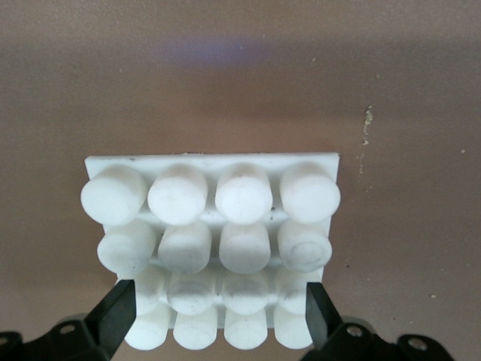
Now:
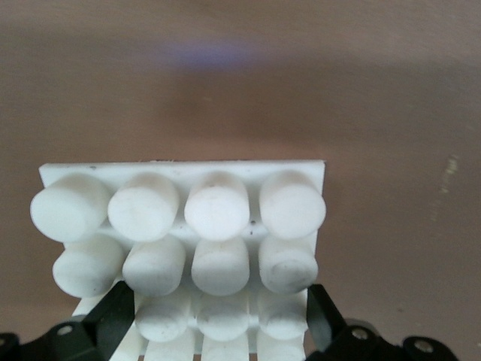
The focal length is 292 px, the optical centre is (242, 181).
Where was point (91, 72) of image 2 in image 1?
[14, 54]
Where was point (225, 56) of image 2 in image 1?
[131, 28]
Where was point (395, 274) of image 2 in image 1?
[335, 231]
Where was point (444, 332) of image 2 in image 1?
[395, 286]
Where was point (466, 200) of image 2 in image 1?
[390, 152]
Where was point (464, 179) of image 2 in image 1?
[384, 130]
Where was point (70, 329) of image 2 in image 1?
on the gripper
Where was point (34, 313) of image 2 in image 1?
[10, 284]
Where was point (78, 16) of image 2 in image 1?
out of view
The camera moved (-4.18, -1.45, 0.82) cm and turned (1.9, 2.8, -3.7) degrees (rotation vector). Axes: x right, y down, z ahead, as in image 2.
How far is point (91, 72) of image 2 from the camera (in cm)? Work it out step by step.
Match in image 1: (14, 54)
Lens distortion: small
Corrected for the turn = (14, 54) rotated by (-1.9, -2.8, 3.7) degrees = (3, 45)
Shift in x = 3 − 91 = -88 px
Pixels from centre = 3 − 242 = -239 px
Depth = (focal length × move right − pixels from centre × move ahead) / shift = (292 × (-4.18) − (-239) × 0.82) / (-88) = (-1220.56 − (-195.98)) / (-88) = -1024.58 / (-88) = 11.6 cm
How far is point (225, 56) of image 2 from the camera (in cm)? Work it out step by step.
Match in image 1: (131, 28)
Lens distortion: small
Corrected for the turn = (131, 28) rotated by (-1.9, -2.8, 3.7) degrees = (126, 30)
Shift in x = 126 − 225 = -99 px
Pixels from centre = 126 − 242 = -116 px
Depth = (focal length × move right − pixels from centre × move ahead) / shift = (292 × (-4.18) − (-116) × 0.82) / (-99) = (-1220.56 − (-95.12)) / (-99) = -1125.44 / (-99) = 11.4 cm
